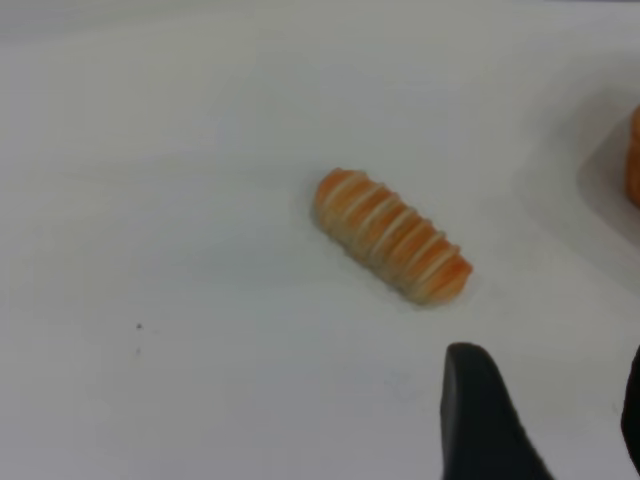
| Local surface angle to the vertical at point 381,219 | 84 deg |
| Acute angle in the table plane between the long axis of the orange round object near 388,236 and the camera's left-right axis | 44 deg |
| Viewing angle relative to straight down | 27 deg |
